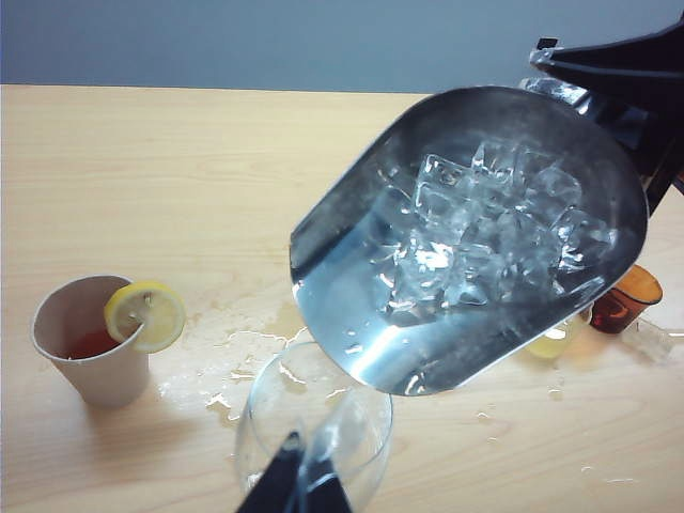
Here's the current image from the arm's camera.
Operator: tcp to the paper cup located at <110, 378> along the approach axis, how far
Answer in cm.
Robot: About 19.8 centimeters
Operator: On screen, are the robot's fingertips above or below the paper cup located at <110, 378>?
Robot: Below
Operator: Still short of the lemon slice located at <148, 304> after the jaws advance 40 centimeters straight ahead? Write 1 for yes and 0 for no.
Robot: 0
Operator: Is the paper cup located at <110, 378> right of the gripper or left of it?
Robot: Left
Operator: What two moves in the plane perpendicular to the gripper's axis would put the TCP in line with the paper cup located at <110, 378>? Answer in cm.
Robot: 16.5 centimeters to the left, then 16.6 centimeters down
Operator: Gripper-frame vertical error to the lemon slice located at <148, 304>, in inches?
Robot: 4.6 inches down
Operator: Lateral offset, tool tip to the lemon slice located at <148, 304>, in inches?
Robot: 5.4 inches to the left
